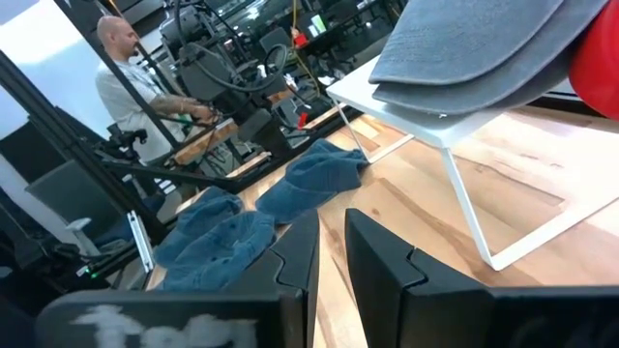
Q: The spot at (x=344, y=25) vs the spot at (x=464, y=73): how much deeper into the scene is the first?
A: 452.7 cm
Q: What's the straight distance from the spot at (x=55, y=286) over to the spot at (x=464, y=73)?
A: 94.9 cm
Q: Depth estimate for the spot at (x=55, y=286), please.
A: 74.4 cm
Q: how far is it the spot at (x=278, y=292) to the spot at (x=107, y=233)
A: 316.0 cm
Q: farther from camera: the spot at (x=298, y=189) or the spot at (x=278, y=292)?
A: the spot at (x=298, y=189)
